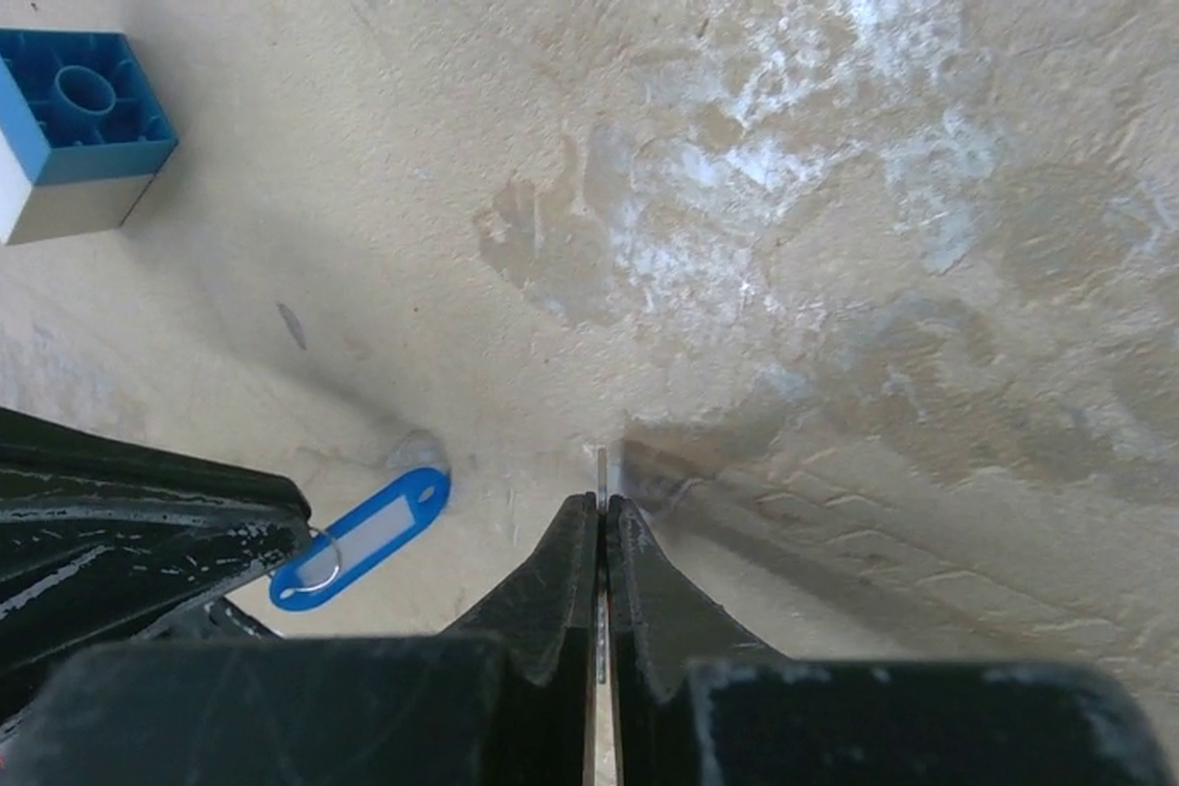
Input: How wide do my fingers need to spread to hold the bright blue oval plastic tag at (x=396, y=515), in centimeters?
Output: 1.5 cm
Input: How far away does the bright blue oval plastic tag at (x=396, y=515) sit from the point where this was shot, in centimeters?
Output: 18.8 cm
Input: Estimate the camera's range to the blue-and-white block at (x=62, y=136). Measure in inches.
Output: 7.6 in
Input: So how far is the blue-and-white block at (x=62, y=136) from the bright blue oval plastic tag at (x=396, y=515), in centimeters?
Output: 13.2 cm
